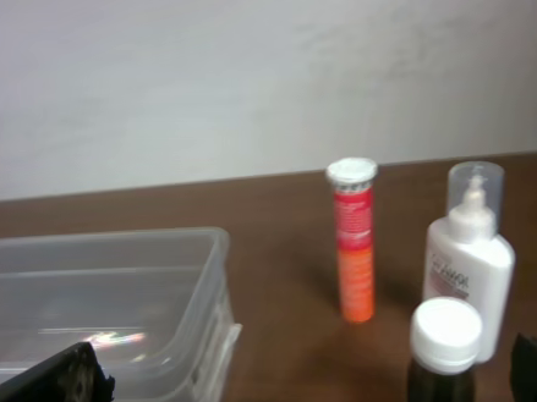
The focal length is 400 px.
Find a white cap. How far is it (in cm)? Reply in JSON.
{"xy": [445, 319], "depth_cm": 17.7}
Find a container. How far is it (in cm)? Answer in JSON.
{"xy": [7, 298], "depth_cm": 36.9}
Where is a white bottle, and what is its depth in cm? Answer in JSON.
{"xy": [470, 255], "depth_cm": 24.2}
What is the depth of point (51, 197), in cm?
66.2
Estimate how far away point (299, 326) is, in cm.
33.6
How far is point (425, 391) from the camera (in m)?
0.180
